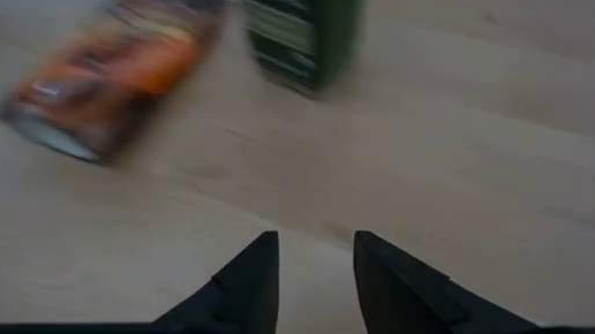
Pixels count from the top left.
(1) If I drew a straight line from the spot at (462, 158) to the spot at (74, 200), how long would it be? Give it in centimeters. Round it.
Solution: 18
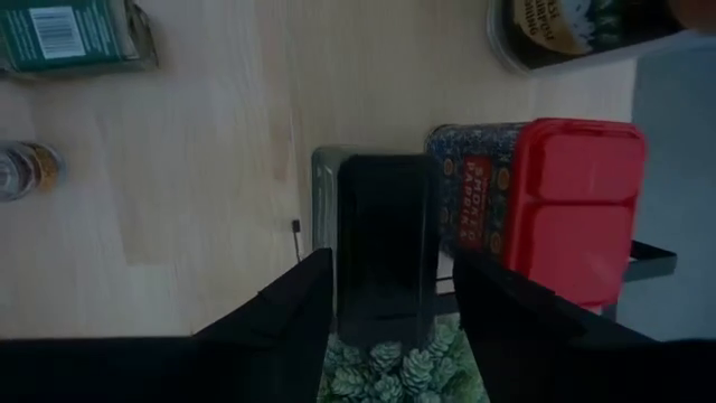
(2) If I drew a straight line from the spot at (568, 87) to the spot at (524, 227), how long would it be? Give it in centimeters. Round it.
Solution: 12
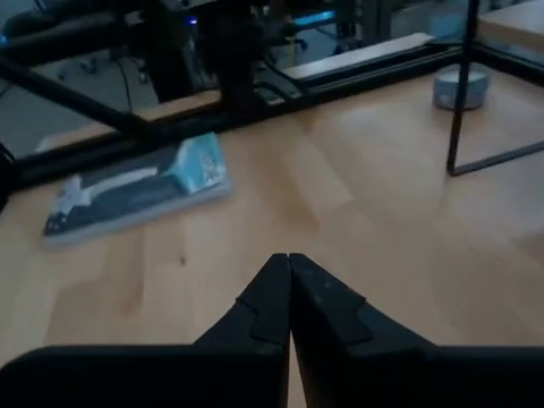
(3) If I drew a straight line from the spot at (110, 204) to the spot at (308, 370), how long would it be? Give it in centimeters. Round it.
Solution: 40
